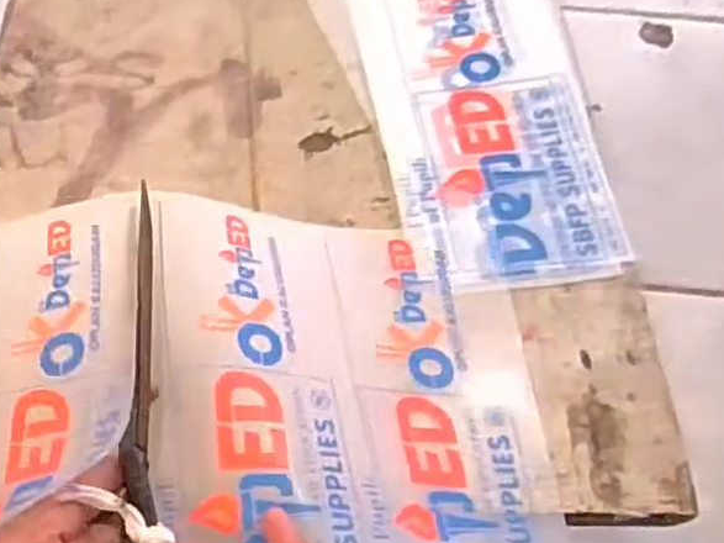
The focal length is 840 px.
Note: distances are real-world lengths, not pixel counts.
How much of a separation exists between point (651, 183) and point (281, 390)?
2.941 ft

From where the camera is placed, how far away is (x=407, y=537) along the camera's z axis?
401 mm

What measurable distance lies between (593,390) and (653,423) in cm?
3.2

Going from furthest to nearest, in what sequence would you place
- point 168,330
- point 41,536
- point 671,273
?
point 671,273
point 168,330
point 41,536

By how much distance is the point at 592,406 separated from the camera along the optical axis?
1.594 ft

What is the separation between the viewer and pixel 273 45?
0.583 meters

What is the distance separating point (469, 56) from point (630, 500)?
28.7cm

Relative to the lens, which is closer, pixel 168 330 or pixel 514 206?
pixel 168 330

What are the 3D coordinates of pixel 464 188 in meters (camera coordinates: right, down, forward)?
(0.057, -0.049, 0.531)

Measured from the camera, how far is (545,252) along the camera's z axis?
1.709 ft

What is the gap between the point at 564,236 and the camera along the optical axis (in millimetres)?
526

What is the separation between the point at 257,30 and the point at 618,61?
76.0 cm

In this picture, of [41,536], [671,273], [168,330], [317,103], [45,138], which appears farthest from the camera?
[671,273]

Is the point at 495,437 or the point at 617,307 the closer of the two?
the point at 495,437

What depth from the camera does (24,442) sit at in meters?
0.377

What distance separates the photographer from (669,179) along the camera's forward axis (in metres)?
1.180

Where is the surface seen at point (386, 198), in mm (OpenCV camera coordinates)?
(12, -44, 524)

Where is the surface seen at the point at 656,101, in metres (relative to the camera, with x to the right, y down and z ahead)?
(0.359, -0.214, 1.200)

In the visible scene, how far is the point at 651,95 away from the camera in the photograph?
1204 millimetres

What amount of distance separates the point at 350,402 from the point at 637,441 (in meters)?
0.153

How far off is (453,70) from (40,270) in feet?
0.978

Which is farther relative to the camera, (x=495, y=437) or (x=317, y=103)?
(x=317, y=103)

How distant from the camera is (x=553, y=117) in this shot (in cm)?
56.1
